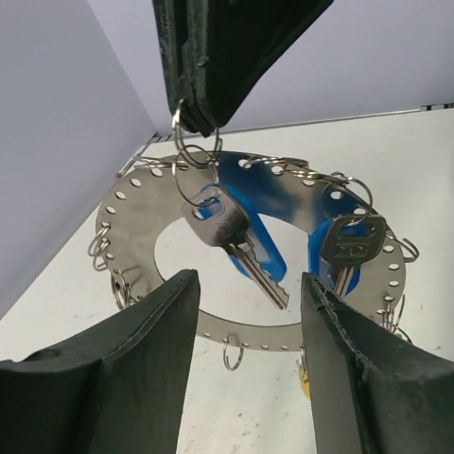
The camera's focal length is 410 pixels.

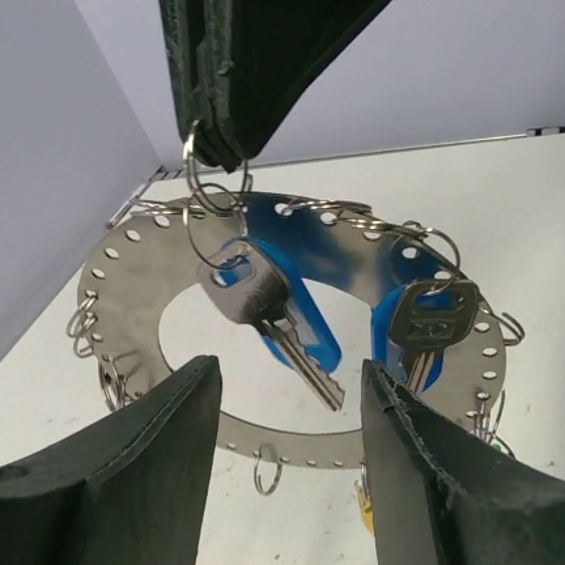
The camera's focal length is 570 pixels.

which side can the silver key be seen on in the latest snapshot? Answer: Right
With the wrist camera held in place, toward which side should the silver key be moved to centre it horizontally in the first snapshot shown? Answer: Left
